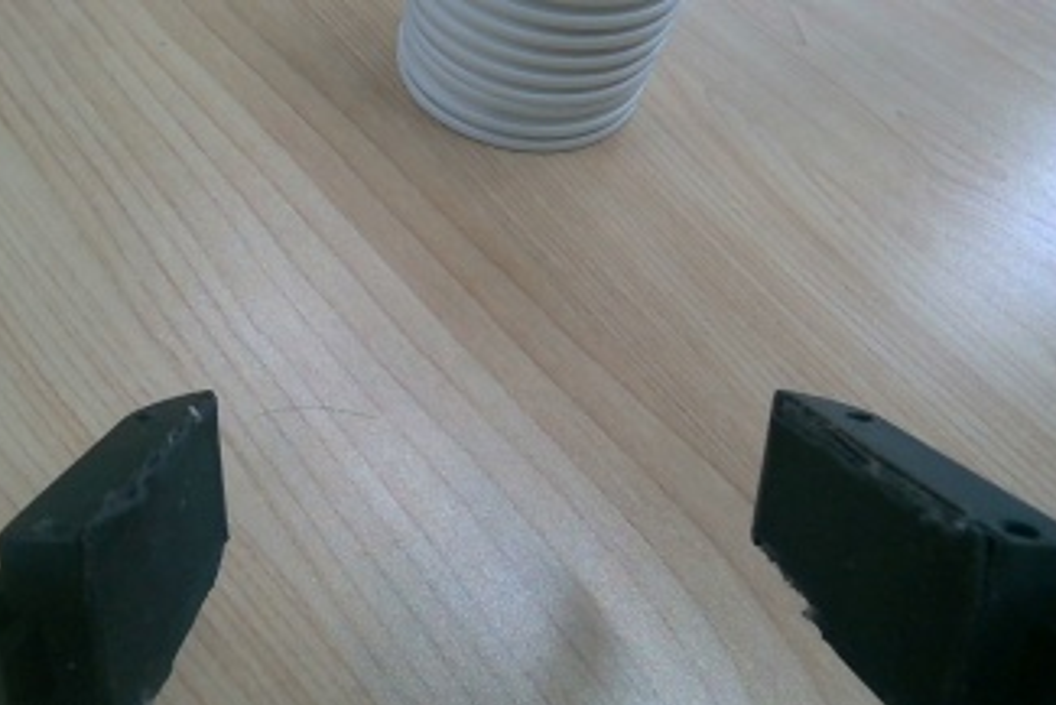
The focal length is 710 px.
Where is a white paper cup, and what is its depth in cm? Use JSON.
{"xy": [528, 73], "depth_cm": 17.1}
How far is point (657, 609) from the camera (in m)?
0.135
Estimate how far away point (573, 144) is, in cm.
19.3
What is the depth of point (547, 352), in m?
0.161
